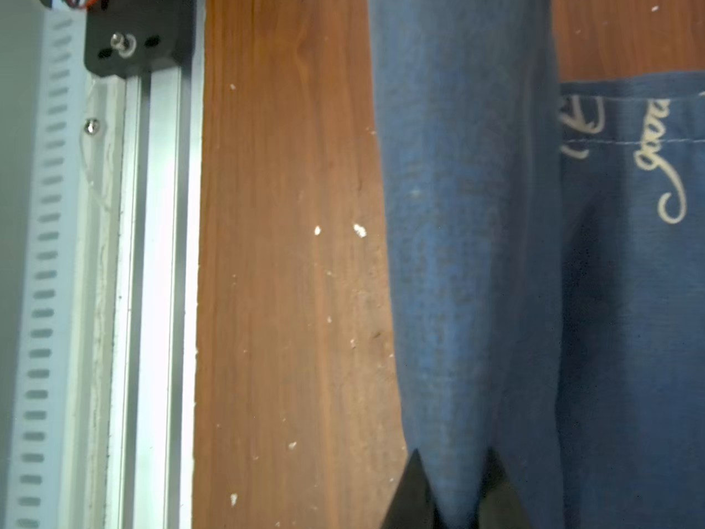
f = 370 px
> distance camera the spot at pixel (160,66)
Approx. 0.252 metres.
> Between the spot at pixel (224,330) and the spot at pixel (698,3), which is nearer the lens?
The spot at pixel (698,3).
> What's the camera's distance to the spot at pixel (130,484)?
Approx. 0.231 metres.
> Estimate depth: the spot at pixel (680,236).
Approx. 0.122 metres.
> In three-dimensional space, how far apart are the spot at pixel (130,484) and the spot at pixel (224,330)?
Approx. 0.094 metres.
